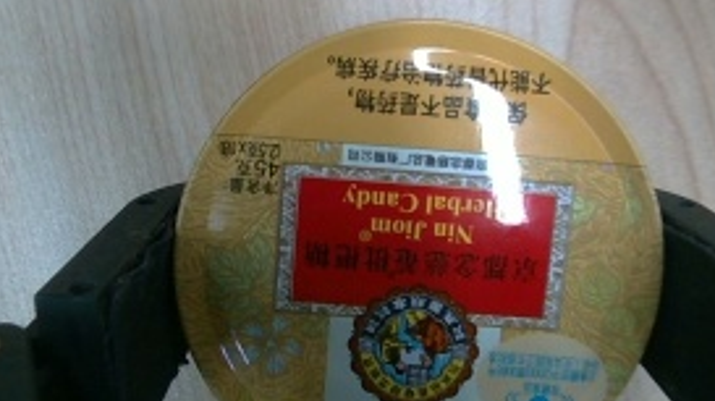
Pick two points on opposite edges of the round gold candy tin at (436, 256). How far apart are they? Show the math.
Real size: about 6.2 cm
Edge pixels: (176, 256), (661, 256)
Size in the image = 661 - 176 = 485 px
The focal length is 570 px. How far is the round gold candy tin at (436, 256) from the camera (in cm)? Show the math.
Depth = focal length * real size / size in the image = 570 * 6.2 / 485 = 7.3 cm
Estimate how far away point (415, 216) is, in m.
0.070
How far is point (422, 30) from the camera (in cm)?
6.9
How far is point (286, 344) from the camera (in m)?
0.072
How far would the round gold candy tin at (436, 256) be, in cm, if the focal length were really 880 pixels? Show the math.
Depth = focal length * real size / size in the image = 880 * 6.2 / 485 = 11.2 cm
